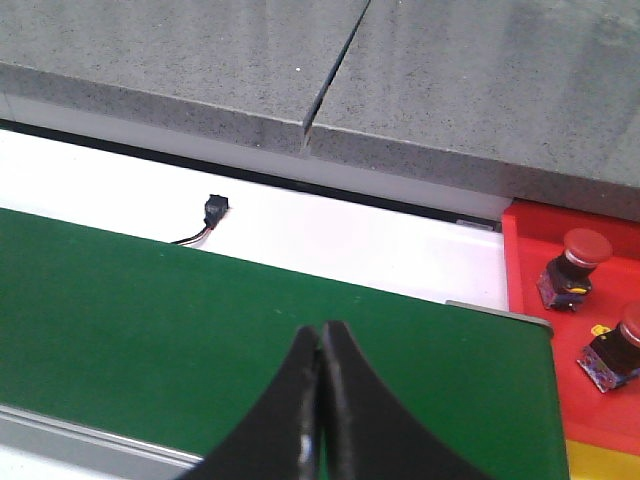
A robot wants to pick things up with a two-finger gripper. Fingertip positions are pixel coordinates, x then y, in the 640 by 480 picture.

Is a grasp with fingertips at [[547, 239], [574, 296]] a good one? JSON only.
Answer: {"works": true}

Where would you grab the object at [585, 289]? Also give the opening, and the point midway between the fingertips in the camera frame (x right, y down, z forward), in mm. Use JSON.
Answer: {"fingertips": [[541, 250], [608, 285]], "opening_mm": 59, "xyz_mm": [225, 34, 434]}

